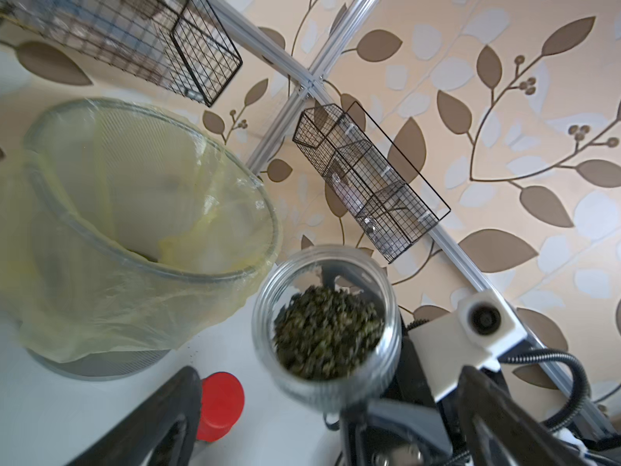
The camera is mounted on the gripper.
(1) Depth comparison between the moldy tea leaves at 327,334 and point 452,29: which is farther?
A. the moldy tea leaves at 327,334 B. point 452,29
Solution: B
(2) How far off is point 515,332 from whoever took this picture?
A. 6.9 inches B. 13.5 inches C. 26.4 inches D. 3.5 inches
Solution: A
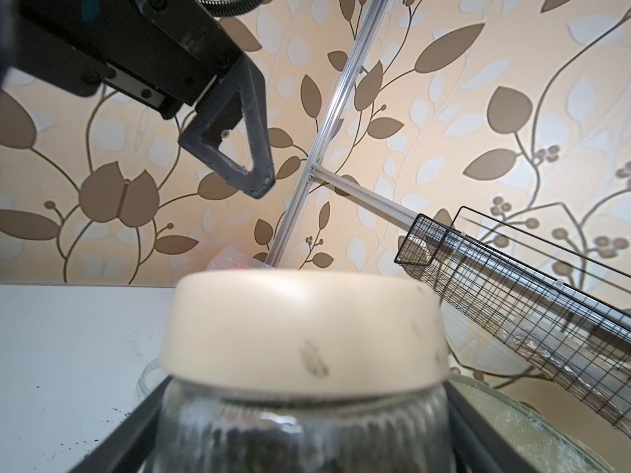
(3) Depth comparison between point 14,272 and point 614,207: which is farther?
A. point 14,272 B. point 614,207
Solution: A
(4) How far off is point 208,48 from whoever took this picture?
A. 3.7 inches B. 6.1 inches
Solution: B
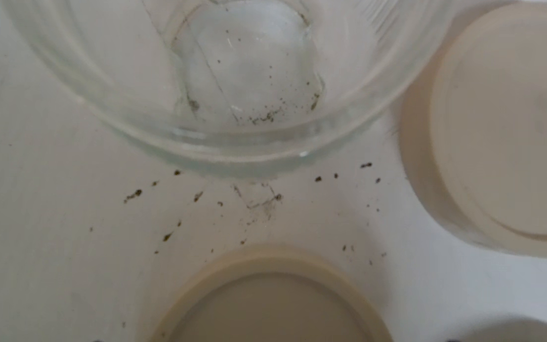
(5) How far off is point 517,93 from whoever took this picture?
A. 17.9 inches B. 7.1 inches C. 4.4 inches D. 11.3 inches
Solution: C
